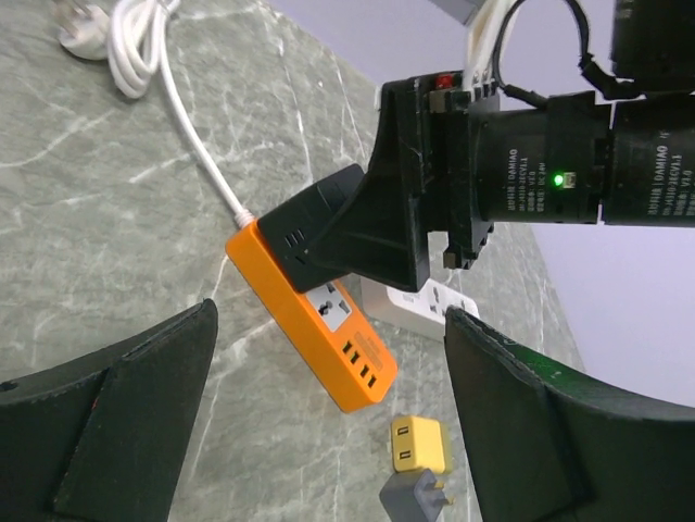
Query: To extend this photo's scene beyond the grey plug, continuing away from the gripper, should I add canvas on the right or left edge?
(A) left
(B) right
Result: B
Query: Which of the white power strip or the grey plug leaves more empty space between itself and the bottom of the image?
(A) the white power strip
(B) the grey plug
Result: A
